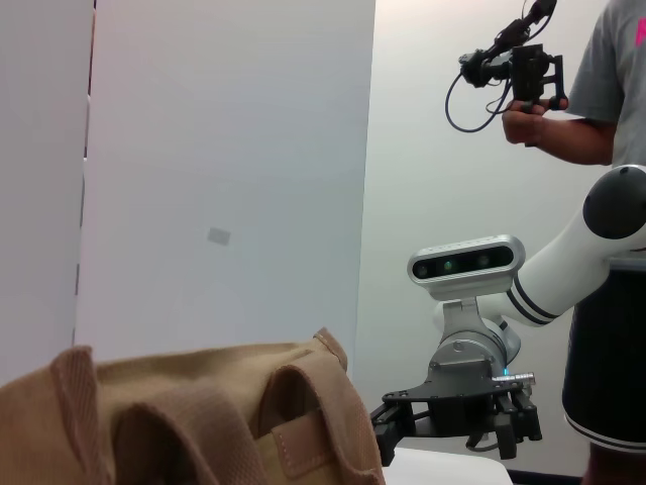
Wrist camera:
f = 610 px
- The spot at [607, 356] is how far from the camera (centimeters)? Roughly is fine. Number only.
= 105
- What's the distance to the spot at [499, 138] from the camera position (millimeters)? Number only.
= 2125
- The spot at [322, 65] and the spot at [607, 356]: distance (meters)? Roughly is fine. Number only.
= 0.67
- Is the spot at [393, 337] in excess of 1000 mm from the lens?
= yes
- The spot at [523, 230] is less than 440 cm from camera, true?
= yes
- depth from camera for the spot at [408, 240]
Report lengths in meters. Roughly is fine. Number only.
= 2.17
